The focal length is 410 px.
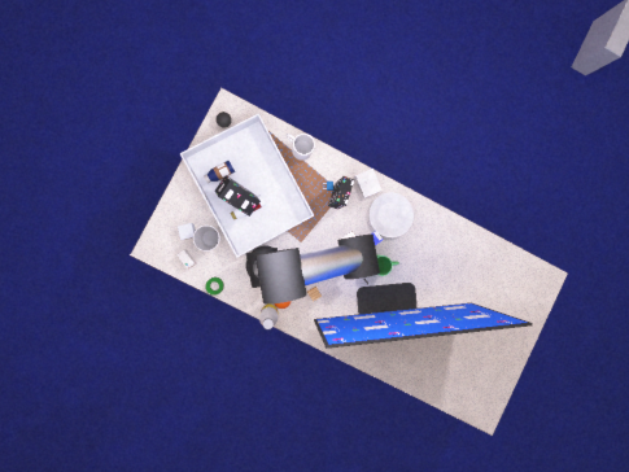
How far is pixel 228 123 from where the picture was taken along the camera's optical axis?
1.430m

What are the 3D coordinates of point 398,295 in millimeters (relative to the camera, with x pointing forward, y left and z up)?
(1512, -309, -216)

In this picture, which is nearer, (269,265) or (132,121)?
(269,265)

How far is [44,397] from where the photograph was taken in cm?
202.8

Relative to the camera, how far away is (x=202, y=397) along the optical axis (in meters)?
2.098

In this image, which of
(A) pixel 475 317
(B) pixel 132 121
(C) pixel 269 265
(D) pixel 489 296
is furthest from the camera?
(B) pixel 132 121

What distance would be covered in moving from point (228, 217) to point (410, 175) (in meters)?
1.137

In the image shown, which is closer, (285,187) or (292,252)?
(292,252)

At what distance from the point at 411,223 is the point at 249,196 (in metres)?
0.599

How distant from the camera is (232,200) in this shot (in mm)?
1319

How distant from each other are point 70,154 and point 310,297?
4.864 feet

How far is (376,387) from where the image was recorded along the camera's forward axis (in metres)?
2.180

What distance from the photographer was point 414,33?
7.246 feet

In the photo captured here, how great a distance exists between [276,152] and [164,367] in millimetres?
1309

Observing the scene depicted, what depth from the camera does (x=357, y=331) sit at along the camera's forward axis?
1180 millimetres

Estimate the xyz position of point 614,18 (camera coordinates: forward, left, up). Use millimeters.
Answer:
(2101, -1548, 1124)

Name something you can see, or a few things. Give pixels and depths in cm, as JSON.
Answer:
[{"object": "plate", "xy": [391, 214], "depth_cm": 151.7}, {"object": "cup", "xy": [206, 237], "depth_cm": 145.5}, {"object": "monitor", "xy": [406, 319], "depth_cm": 127.5}, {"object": "box", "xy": [367, 183], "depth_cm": 148.2}]

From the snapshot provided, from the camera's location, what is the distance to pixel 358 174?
147.9 cm
